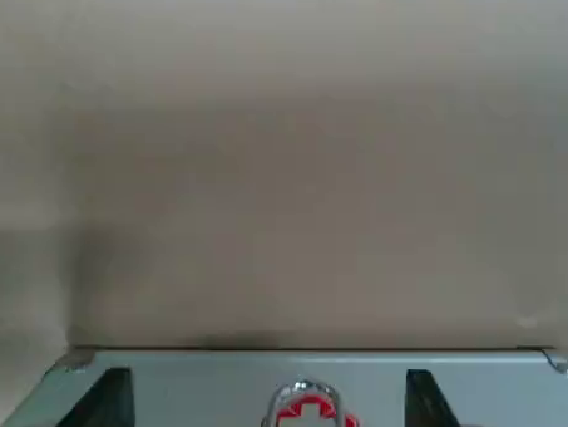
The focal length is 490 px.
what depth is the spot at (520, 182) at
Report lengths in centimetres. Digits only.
19.5

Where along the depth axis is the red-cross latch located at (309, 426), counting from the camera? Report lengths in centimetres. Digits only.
17.1

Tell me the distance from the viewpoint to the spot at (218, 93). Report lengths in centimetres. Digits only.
19.5

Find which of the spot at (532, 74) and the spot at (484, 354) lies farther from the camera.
spot at (484, 354)

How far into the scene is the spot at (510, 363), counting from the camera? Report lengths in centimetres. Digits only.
20.4

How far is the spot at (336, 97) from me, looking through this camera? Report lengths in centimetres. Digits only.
19.1

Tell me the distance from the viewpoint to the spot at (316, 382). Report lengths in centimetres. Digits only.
19.8

